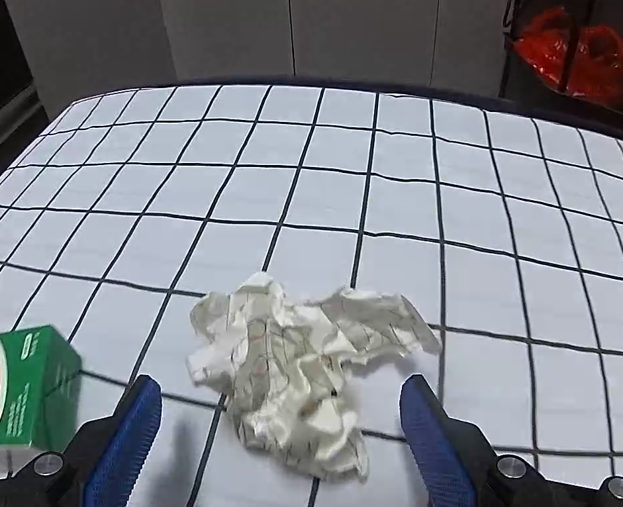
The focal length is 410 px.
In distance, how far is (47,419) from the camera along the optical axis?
110 millimetres

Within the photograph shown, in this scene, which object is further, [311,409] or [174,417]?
[174,417]

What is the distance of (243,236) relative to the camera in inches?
7.68

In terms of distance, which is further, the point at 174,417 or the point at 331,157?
the point at 331,157

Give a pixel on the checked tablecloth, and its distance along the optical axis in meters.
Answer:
(543,247), 0.186 meters

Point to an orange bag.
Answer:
(604, 73)

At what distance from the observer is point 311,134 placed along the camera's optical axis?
0.25 m

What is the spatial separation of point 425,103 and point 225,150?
0.15m

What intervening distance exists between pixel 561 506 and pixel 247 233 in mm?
170

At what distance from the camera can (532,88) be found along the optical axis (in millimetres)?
666

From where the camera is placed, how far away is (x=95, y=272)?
182 mm

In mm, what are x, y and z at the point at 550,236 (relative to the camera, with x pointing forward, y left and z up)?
(191, -128, 11)

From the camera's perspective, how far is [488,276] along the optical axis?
174 millimetres

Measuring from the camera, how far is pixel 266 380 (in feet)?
0.34

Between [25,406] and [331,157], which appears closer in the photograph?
[25,406]

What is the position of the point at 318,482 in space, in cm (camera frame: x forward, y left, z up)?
(11.7, -0.3, -7.4)

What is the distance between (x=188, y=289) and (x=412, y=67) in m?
0.96

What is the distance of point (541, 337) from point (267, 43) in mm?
1022

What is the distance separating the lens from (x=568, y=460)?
0.12 metres

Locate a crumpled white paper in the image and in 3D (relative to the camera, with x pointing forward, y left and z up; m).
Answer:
[305,366], at (0.109, 0.001, -0.031)
